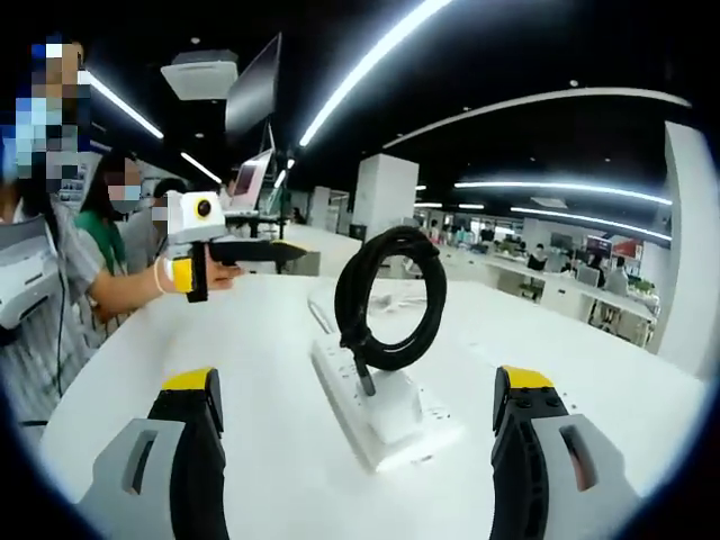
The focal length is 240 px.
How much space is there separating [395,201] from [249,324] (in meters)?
4.677

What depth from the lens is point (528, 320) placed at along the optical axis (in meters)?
0.544

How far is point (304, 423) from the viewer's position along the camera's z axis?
0.188 metres

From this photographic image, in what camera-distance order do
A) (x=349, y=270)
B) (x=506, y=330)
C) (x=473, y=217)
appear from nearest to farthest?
(x=349, y=270) → (x=506, y=330) → (x=473, y=217)

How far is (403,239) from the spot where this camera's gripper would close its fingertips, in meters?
0.079

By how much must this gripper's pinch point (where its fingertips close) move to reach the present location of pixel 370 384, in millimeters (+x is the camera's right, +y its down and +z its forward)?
(-3, 17, 11)

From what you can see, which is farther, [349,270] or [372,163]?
[372,163]

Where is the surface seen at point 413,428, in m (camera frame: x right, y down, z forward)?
(0.045, 0.127, 0.157)

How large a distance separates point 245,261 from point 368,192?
4806 mm

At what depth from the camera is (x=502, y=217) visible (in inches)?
177.84

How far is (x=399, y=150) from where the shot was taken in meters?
4.366

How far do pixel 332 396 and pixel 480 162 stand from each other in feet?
16.032

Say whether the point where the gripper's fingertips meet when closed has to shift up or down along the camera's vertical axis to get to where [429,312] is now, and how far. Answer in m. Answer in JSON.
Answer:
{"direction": "up", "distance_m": 0.023}

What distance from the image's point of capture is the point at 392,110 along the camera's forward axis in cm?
302.2

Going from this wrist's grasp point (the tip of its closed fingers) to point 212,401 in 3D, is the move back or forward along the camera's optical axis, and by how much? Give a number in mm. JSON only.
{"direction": "back", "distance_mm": 53}

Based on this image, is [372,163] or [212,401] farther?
[372,163]

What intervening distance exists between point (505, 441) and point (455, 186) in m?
5.496

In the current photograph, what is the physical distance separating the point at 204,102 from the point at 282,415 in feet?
13.714

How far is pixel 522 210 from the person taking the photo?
411.9 centimetres

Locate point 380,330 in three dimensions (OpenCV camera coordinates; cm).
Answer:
(4.3, 11.0, 42.5)

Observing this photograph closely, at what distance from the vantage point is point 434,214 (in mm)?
5136

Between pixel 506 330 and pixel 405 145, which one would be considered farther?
pixel 405 145

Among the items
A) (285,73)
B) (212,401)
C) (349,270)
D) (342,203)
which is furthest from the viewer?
(342,203)

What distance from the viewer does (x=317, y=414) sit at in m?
0.202

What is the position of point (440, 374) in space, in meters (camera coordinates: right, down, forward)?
(0.114, 0.144, 0.293)

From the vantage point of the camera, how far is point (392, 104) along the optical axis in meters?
2.826

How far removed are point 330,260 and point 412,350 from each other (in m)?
2.136
